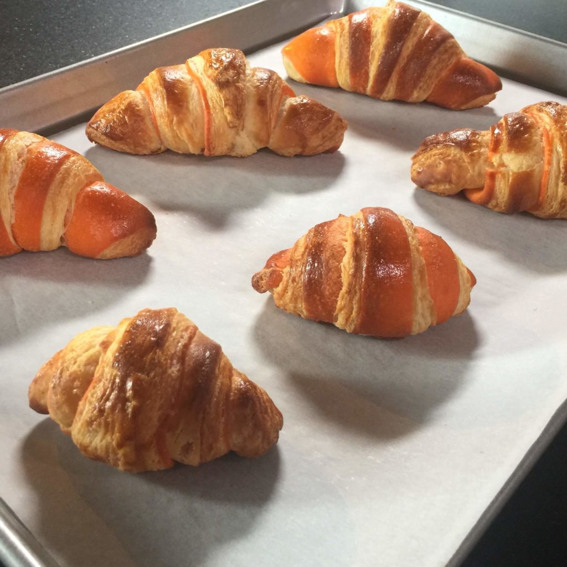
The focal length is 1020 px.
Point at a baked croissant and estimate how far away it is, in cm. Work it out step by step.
Location: (216, 112)
Endpoints: (98, 112), (345, 123)
Span in pixels = sqrt((345 - 98)^2 + (123 - 112)^2) = 247 px
True span ≈ 14.5 cm
Depth = focal length * true span / span in pixels = 1020 * 14.5 / 247 = 59.9 cm
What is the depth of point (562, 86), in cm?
67.8
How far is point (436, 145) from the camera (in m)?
0.586
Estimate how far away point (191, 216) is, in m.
0.565
